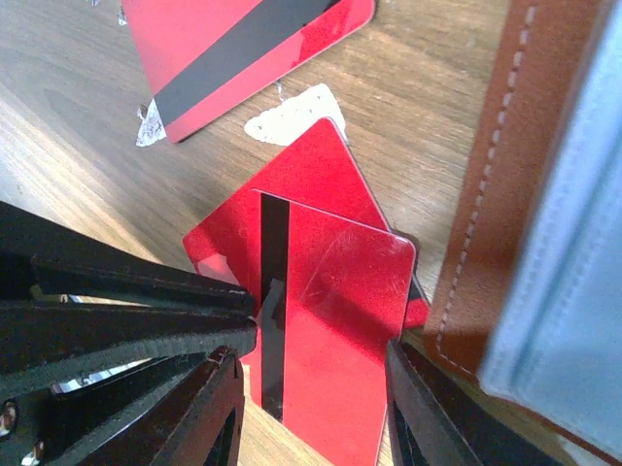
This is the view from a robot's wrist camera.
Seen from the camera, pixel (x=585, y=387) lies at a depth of 6.1 centimetres.
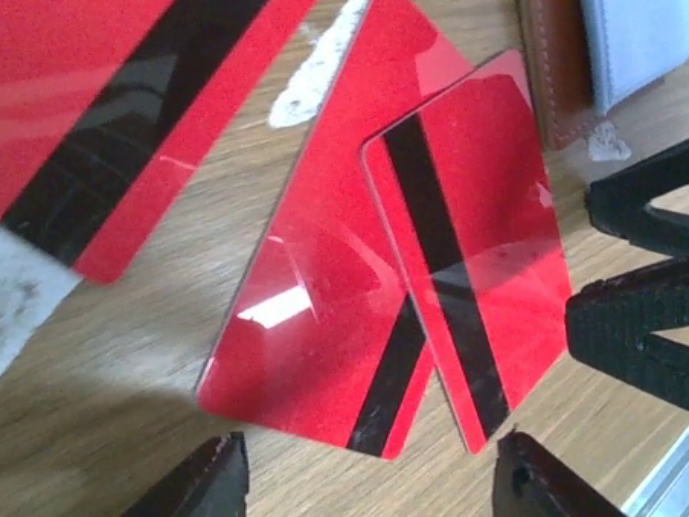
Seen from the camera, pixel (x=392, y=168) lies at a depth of 12.0 centimetres.
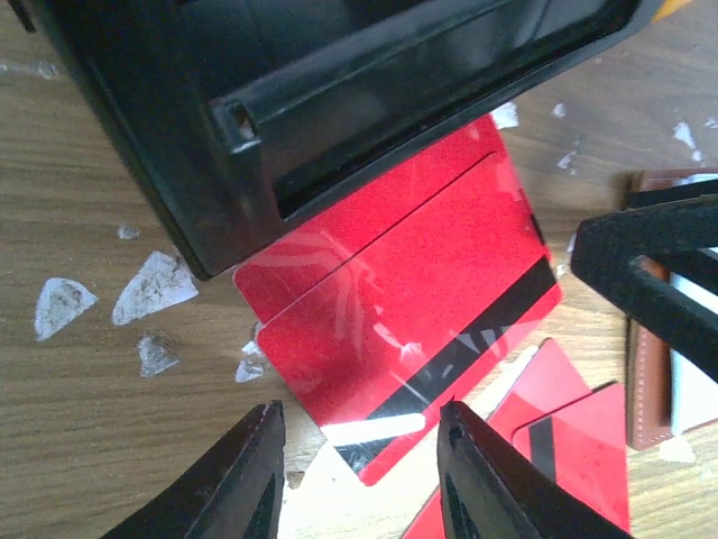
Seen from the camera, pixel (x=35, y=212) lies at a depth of 8.2 centimetres.
